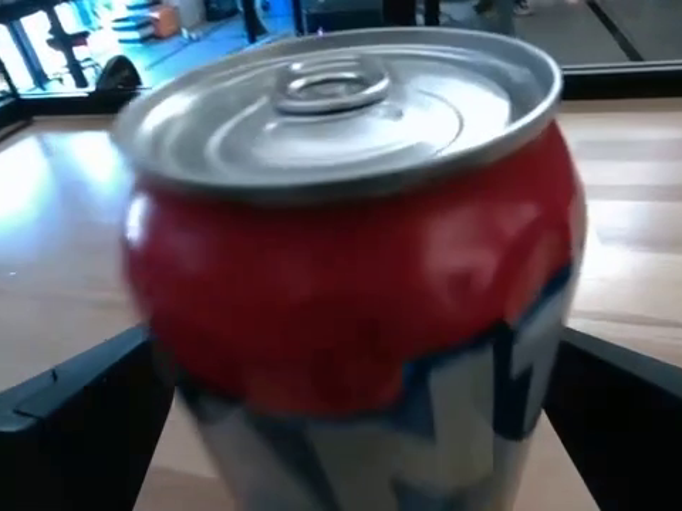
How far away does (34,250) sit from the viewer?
0.269 m

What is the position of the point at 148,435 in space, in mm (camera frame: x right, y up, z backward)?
(-37, -35, -86)

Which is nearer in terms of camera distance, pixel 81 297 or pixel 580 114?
pixel 81 297

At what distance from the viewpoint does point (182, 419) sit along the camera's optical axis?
0.546ft

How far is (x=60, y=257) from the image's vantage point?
0.260 m

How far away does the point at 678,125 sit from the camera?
30.5cm

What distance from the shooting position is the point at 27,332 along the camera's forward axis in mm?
211

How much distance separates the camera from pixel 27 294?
235mm

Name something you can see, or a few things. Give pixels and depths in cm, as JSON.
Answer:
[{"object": "upright red can", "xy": [345, 243], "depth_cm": 5.6}]

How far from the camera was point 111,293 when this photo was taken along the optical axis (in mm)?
229

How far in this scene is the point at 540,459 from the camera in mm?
143

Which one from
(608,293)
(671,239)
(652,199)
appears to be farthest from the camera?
(652,199)

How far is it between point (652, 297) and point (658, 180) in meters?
0.099

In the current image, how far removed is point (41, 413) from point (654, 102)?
1.324ft

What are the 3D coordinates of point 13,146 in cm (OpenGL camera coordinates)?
(-31.0, 10.3, -41.5)

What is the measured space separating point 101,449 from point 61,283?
0.205m

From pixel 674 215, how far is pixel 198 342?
0.825ft

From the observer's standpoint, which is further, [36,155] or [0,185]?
[36,155]
